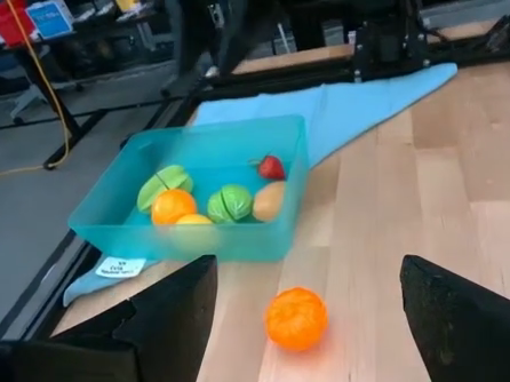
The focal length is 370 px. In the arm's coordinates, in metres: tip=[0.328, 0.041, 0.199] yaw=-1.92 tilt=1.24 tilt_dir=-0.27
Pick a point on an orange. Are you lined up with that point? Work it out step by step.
Orange: at (295, 317)
Spot straight below the gripper: below the picture
Error right in the picture ≈ -0.034 m
Error up in the picture ≈ 0.097 m
Picture right, in the arm's axes = (cos(yaw), sin(yaw)) = (cos(-1.92), sin(-1.92)) = (-0.342, -0.940)
Picture up, in the arm's axes = (-sin(yaw), cos(yaw)) = (0.940, -0.342)
Move = error right * picture right + error up * picture up = -0.034 * (-0.342, -0.940) + 0.097 * (0.940, -0.342) = (0.103, -0.001) m
New position = tip + move = (0.328, 0.041) + (0.103, -0.001) = (0.431, 0.040) m
Length of the move = sqrt(0.103^2 + (-0.001)^2) = 0.103 m
Lined up (within 0.02 m)? 0.103 >= 0.02, so no
